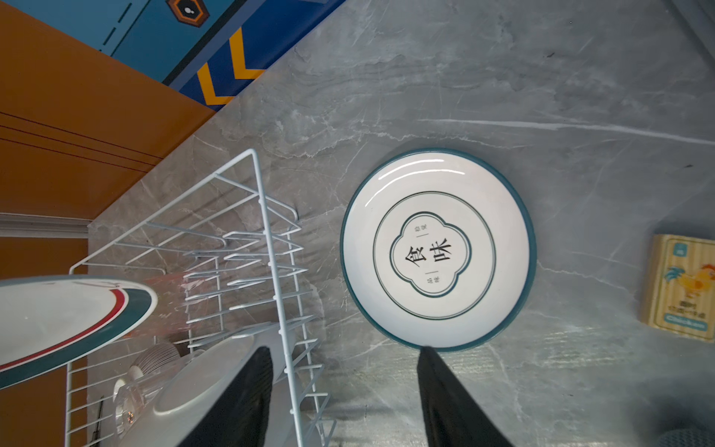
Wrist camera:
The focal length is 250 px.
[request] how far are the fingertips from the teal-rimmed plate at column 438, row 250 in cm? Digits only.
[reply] 17.4
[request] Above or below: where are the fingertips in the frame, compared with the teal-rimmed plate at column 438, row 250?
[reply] below
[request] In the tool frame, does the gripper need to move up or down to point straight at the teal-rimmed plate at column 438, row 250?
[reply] down
